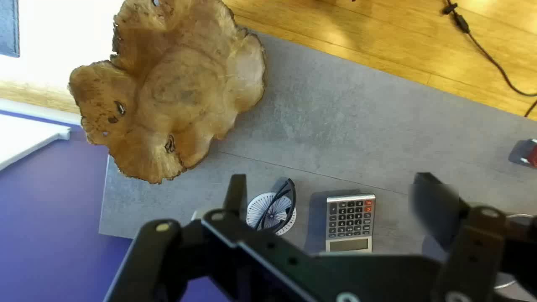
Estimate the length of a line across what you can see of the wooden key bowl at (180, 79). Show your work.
True size ≈ 22.6 cm
Edge pixels: (113, 31), (223, 136)
Size in the image = √((223 − 113)² + (136 − 31)²) = 152 px
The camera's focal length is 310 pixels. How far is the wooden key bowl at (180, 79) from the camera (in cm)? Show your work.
Distance = focal length × true size ÷ size in the image = 310 × 22.6 ÷ 152 = 46.1 cm
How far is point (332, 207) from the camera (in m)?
0.598
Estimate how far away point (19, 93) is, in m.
0.921
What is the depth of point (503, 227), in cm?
10.9
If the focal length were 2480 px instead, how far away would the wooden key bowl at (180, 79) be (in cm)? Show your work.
Distance = focal length × true size ÷ size in the image = 2480 × 22.6 ÷ 152 = 368.7 cm
